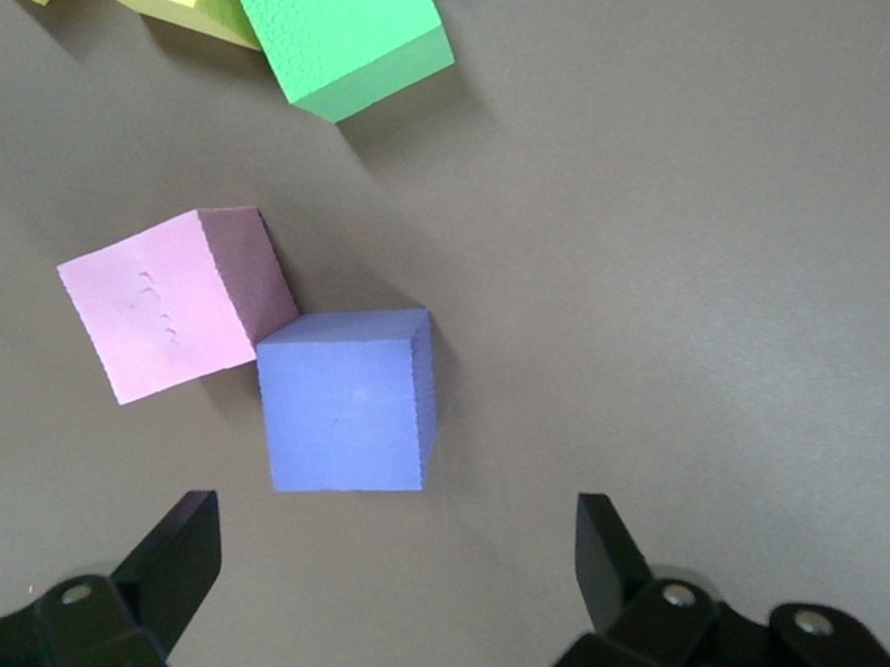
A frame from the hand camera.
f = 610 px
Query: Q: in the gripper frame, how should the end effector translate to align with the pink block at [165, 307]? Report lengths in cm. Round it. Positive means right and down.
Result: -9, -5
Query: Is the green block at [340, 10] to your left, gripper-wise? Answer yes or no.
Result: Yes.
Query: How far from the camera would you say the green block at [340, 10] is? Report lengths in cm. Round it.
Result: 21
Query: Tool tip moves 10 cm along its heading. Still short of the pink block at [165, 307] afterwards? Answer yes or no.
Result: No.
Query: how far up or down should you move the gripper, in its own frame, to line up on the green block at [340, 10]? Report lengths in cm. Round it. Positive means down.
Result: -16
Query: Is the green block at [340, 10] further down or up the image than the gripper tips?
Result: Up.
